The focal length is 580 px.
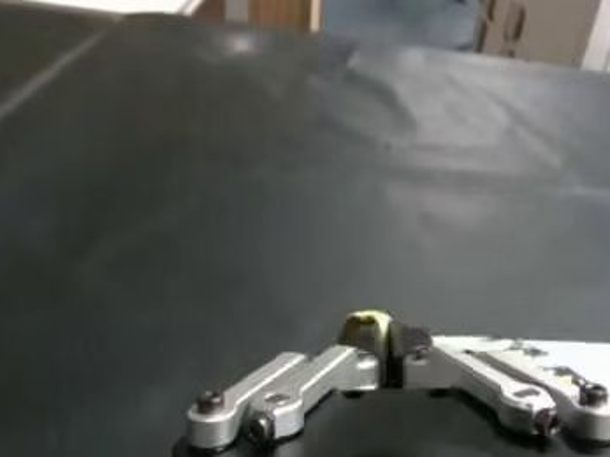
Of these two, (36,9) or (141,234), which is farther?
(36,9)

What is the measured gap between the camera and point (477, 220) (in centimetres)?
34.7

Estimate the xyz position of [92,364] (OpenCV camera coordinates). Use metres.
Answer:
(-0.092, 0.059, 0.265)

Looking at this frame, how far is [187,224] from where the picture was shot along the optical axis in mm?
339

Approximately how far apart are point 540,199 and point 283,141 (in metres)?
0.180

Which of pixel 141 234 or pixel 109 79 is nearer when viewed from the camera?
pixel 141 234

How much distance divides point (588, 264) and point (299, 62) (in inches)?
12.07

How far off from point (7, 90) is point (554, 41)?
131.2 cm

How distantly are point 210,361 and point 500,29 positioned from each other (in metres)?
1.871

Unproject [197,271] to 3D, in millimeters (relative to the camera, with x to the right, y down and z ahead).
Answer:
(-55, 22, 310)

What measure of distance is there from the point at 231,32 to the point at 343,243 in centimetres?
31.5

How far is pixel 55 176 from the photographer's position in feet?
1.217

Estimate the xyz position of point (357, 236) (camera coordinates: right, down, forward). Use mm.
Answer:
(31, 4, 333)

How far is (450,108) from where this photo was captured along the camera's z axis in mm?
456

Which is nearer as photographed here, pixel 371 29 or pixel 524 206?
pixel 524 206

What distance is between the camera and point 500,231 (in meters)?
0.340

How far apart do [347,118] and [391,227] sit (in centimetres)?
13.1

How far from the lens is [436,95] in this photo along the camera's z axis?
472 millimetres

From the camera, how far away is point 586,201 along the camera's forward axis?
364 millimetres

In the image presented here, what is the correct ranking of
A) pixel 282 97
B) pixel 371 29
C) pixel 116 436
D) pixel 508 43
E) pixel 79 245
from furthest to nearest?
pixel 371 29, pixel 508 43, pixel 282 97, pixel 79 245, pixel 116 436

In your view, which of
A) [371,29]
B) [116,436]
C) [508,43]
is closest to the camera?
[116,436]

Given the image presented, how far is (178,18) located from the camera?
57.7 cm

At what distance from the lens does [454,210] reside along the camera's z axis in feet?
1.163
